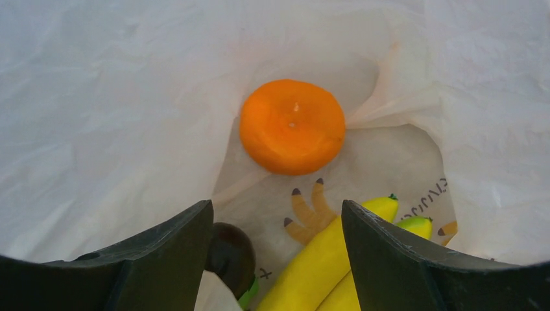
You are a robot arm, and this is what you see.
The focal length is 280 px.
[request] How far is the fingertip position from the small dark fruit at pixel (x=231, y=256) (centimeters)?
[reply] approximately 6.8cm
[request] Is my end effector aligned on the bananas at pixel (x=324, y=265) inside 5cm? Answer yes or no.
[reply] no
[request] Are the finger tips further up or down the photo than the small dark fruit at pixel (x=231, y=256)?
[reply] up
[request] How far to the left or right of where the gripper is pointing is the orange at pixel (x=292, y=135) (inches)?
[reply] right: 0.5in
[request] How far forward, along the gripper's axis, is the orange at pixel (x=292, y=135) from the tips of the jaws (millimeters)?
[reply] approximately 102mm
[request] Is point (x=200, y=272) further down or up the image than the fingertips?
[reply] down
